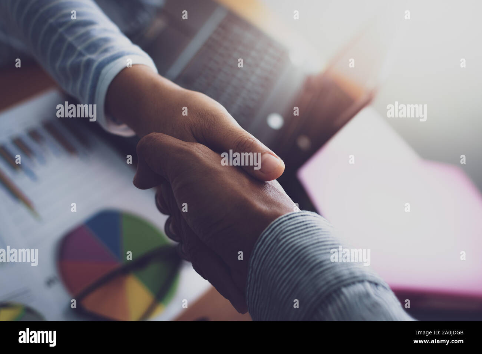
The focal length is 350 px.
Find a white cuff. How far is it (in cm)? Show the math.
Pixel: (104, 86)
Edge pixels: (105, 129), (125, 55)
Apparent size = sqrt((125 - 105)**2 + (129 - 55)**2) = 77 px
True size ~ 8.0 cm
Distance from the camera = focal length * true size / apparent size = 350 * 8.0 / 77 = 36.4 cm
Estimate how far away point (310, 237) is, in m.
0.25
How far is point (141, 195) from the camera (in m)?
0.42
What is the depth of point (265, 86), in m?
0.45
